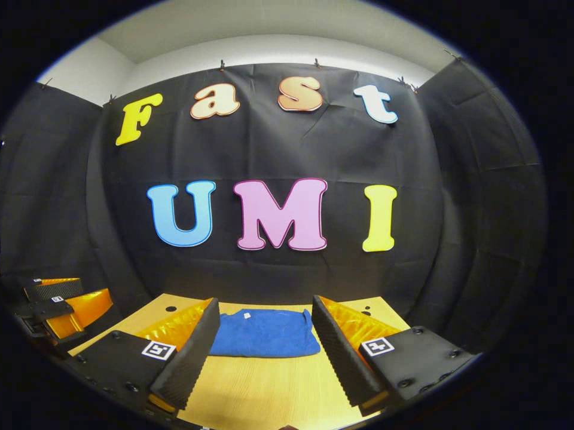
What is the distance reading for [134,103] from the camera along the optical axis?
58.2 cm

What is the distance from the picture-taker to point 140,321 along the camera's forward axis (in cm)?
48.4

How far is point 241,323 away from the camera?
592 mm

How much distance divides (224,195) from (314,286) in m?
0.581

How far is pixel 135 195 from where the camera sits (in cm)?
64.8

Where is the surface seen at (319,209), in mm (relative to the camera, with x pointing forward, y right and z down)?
(742, 128, -23)

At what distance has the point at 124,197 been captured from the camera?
636 millimetres

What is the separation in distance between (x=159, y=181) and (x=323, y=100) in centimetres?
83.6

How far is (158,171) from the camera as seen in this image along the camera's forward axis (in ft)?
2.151

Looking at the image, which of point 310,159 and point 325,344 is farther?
point 310,159

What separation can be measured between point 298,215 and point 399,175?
52.6 cm

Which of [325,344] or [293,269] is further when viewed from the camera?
[293,269]

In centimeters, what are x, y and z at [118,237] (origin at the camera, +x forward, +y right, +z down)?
(64.3, -79.4, 11.8)

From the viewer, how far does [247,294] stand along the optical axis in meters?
0.765

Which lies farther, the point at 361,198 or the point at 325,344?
the point at 361,198

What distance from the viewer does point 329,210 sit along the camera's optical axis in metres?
0.748

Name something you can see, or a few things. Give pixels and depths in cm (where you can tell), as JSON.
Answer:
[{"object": "folded blue garment", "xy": [265, 333], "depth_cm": 54.2}, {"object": "wooden desk", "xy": [260, 388]}]

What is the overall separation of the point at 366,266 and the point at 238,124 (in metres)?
0.891
